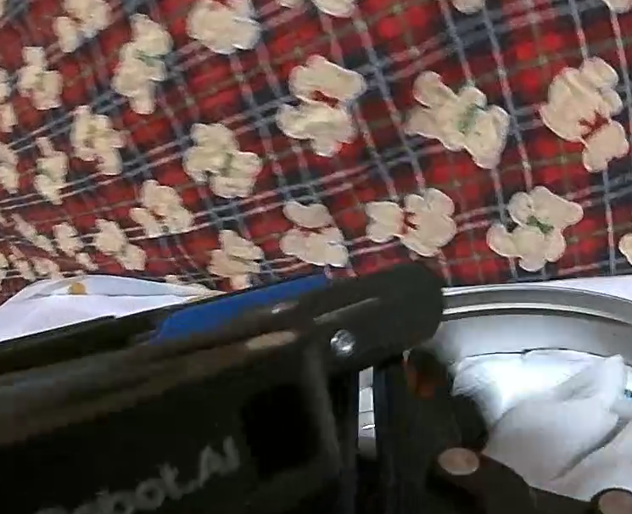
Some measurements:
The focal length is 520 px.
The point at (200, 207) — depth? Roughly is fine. 47 cm
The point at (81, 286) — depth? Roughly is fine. 66 cm
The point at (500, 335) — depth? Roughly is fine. 30 cm
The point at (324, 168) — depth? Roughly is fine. 39 cm
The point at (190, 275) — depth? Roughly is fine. 54 cm
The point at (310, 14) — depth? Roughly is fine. 33 cm
